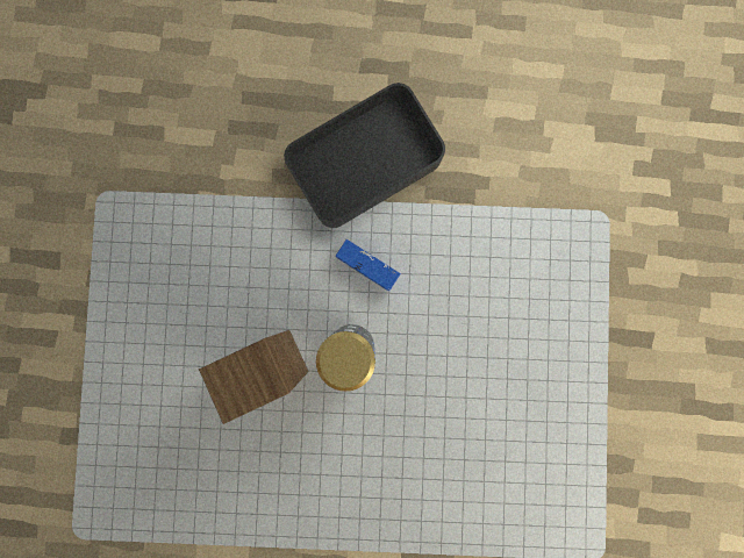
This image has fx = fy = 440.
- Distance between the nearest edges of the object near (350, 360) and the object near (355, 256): 5.2 centimeters
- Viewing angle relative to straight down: 3 degrees
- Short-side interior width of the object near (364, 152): 10.0 centimeters
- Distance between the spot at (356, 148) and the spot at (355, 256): 13.5 centimeters
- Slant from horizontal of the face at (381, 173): 0 degrees
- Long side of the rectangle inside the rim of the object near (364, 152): 16.1 centimeters
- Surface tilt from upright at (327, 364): 89 degrees
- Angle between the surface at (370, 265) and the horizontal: 0 degrees
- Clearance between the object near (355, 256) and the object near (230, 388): 10.1 centimeters
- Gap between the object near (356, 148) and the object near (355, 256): 2.0 centimeters
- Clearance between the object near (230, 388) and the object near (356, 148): 13.0 centimeters
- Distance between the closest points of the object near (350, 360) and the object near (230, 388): 3.2 centimeters
